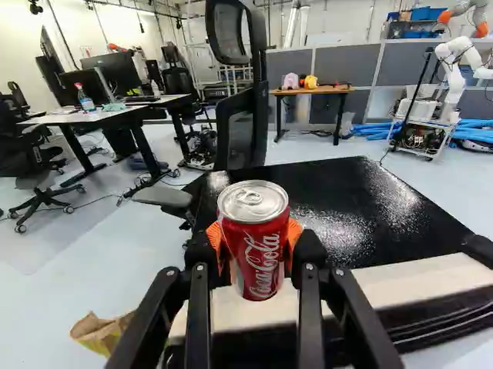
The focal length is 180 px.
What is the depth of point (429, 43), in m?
2.14
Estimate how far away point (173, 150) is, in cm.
288.2
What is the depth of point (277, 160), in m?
2.39
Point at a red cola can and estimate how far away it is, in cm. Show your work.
Pixel: (252, 207)
Endpoints: (226, 241), (286, 239)
Size in pixels = √((286 - 226)² + (241 - 239)²) = 60 px
Physical size ≈ 4.8 cm
Distance = focal length × physical size / size in pixels = 180 × 4.8 / 60 = 14.4 cm
